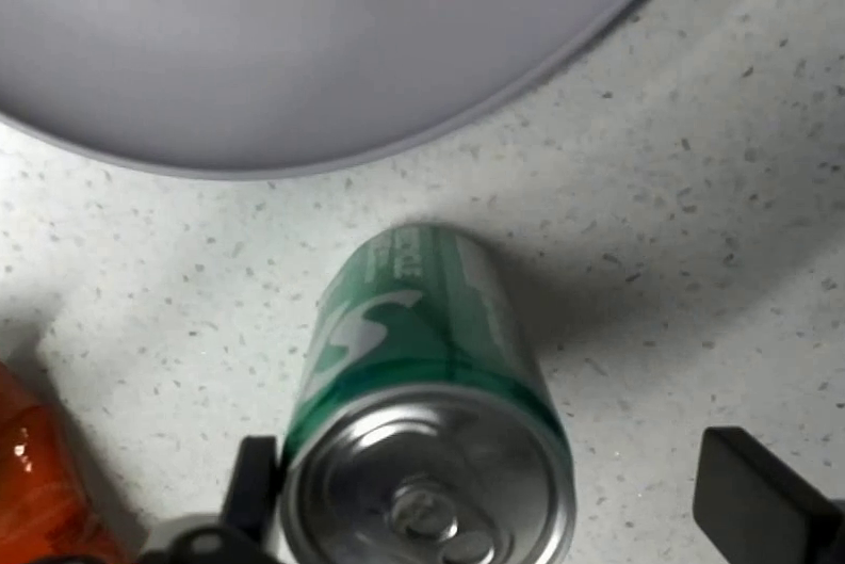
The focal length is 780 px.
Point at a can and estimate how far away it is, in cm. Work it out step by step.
Location: (427, 502)
Opposite edges: (299, 391), (571, 461)
Span in the image = √((571 − 299)² + (461 − 391)²) = 281 px
Physical span ≈ 5.2 cm
Distance from the camera = focal length × physical span / span in the image = 780 × 5.2 / 281 = 14.4 cm
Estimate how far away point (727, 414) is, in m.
0.242
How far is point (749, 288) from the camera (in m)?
0.224
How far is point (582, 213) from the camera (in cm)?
21.9
